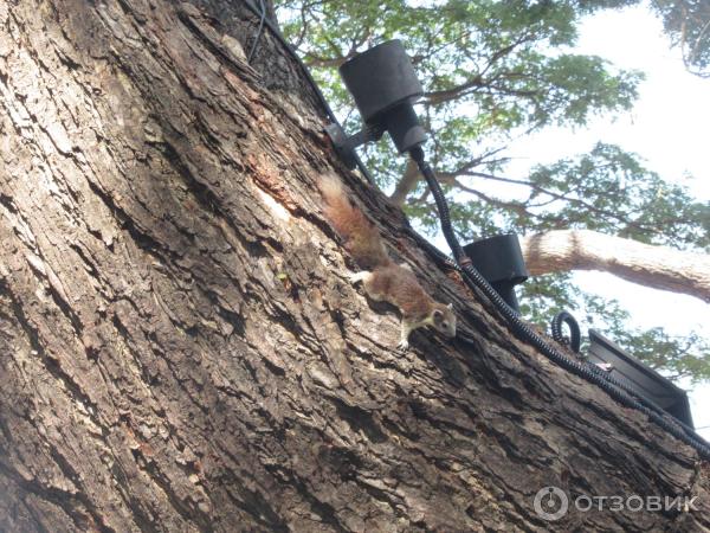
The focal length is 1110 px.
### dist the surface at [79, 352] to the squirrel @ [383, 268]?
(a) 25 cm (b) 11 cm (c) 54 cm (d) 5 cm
c

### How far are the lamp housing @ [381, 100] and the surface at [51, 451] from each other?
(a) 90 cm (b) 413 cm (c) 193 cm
a

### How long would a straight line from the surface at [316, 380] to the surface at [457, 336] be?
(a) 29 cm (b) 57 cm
a

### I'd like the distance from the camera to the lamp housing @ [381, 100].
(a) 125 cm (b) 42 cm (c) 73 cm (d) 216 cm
d

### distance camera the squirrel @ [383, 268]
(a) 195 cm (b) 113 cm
a

